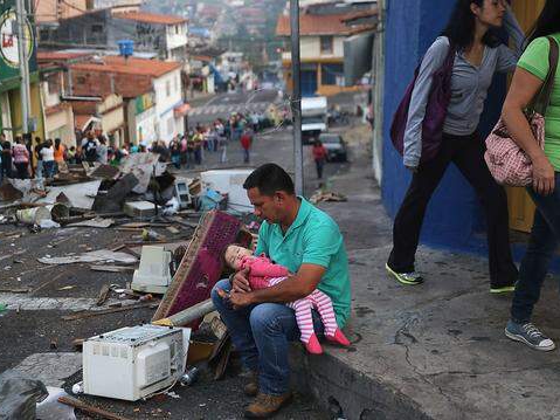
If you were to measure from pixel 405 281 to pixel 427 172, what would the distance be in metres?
0.77

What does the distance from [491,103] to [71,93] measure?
40395mm

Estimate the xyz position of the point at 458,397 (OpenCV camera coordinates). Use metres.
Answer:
(0.82, 0.86, 3.56)

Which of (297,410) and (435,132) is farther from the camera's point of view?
(435,132)

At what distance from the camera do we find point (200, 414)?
419 centimetres

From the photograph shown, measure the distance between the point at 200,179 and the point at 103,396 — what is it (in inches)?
338

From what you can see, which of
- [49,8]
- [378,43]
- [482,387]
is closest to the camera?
[482,387]

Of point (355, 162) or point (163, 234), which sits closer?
point (163, 234)

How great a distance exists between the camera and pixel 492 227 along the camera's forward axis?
16.3 ft

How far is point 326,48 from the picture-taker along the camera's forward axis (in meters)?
71.3

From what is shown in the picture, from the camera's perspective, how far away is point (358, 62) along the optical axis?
1630cm

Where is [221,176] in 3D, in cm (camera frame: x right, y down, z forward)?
(-91, -53, 1202)

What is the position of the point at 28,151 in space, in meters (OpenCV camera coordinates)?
(-7.10, -1.65, 21.81)

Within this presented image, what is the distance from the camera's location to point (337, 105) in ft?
220

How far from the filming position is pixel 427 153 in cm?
499

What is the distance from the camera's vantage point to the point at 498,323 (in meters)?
4.49

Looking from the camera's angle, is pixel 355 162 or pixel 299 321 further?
pixel 355 162

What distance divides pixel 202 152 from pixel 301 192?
34682 millimetres

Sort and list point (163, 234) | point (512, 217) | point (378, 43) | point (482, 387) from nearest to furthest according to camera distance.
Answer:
point (482, 387)
point (512, 217)
point (163, 234)
point (378, 43)

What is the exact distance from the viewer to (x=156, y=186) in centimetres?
1213

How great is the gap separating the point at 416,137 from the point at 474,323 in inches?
48.4

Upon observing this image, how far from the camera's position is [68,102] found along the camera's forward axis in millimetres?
38476

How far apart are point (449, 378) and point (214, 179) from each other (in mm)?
8553
